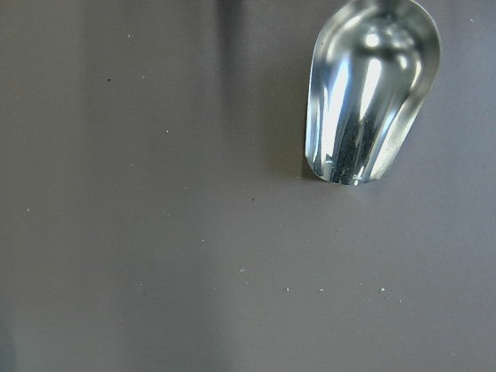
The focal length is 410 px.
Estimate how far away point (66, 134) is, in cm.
36.5
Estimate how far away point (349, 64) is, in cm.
33.0
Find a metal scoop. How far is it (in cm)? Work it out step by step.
Position in the image: (378, 48)
Edges: (310, 86), (425, 96)
Apparent size = √((425 − 310)² + (96 − 86)²) = 115 px
Real size ≈ 9.0 cm
Distance from the camera = focal length × real size ÷ apparent size = 410 × 9.0 ÷ 115 = 32.1 cm
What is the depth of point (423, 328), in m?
0.349
